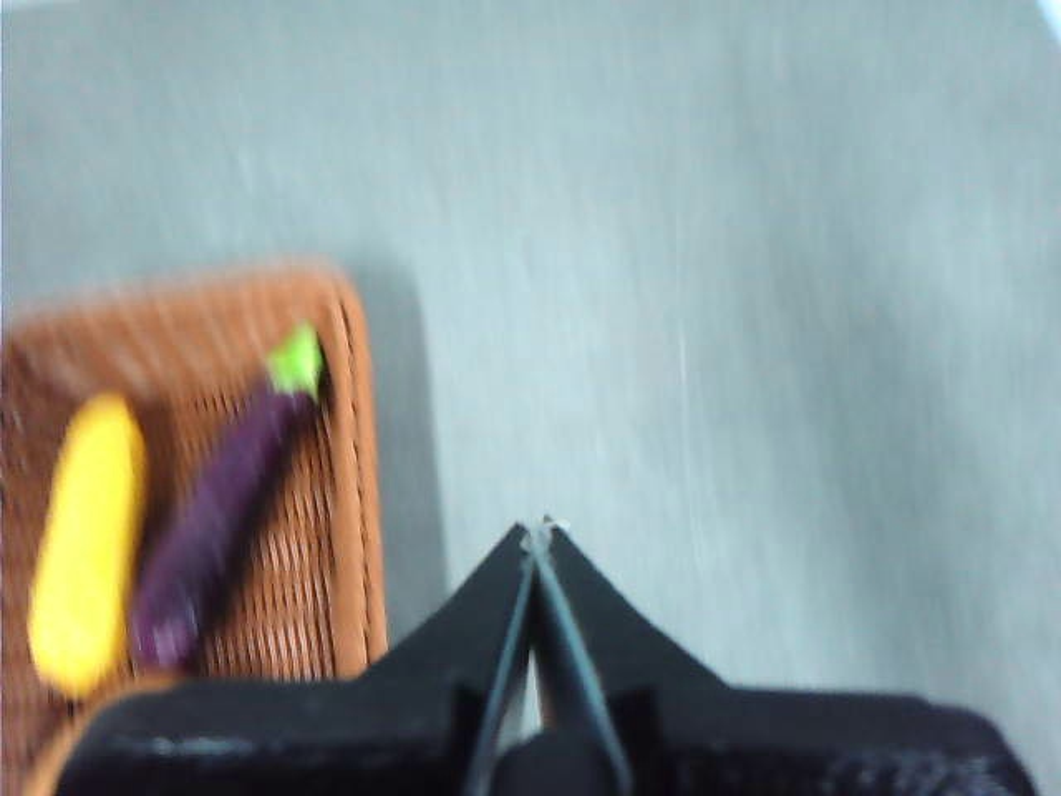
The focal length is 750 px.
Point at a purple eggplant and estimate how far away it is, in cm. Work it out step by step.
Position in the image: (224, 508)
Endpoints: (144, 665), (307, 324)
Apparent span = √((307 - 144)² + (665 - 324)²) = 378 px
True span ≈ 17.6 cm
Depth = focal length · true span / apparent span = 750 · 17.6 / 378 = 34.9 cm
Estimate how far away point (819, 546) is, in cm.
38.4
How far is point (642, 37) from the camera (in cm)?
51.0
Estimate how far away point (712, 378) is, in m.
0.419
